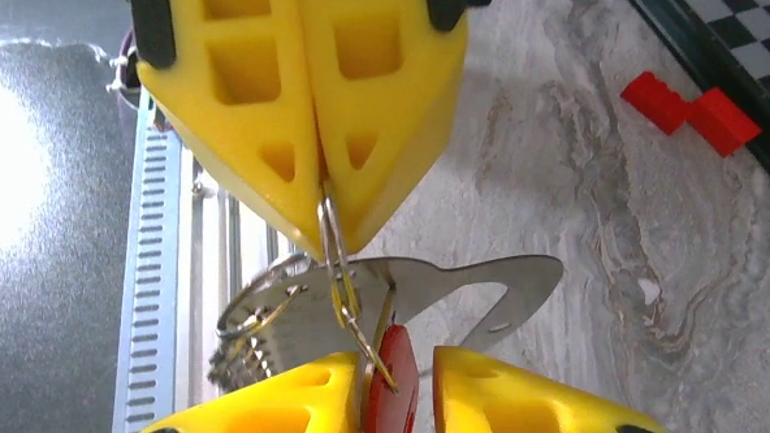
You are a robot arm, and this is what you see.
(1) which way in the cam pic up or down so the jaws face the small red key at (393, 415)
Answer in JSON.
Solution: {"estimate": "down"}
